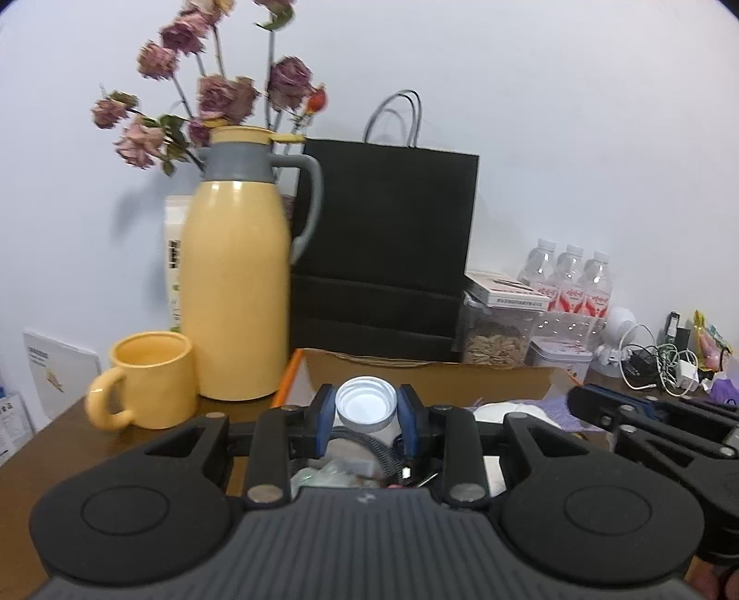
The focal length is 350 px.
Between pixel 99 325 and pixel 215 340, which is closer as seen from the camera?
pixel 215 340

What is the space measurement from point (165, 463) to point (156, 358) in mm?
348

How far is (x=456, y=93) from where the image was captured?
0.495 m

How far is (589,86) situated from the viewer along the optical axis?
1.516ft

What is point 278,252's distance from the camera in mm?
366

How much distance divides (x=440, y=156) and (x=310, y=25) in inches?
14.73

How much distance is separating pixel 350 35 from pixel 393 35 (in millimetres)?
75

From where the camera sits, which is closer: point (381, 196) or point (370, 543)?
point (370, 543)

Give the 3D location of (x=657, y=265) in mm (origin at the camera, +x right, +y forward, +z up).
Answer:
(628, 545, 92)

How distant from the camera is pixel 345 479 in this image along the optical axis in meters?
0.199

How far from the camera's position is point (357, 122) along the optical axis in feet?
1.704

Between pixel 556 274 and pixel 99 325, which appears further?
pixel 99 325

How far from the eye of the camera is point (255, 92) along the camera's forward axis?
0.355 metres

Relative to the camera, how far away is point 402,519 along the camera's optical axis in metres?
0.050

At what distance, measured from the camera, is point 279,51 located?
48.3 centimetres

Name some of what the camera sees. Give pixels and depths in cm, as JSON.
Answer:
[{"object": "black paper bag", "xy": [384, 249], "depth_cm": 47.1}, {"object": "yellow mug", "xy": [148, 381], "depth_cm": 27.8}, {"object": "ridged white cap", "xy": [366, 403], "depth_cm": 14.2}, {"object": "yellow thermos jug", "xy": [236, 286], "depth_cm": 34.3}, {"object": "open cardboard box", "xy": [430, 379], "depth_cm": 38.5}]

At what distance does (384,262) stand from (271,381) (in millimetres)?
220

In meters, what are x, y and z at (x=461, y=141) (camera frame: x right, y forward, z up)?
(0.159, 0.519, 0.282)
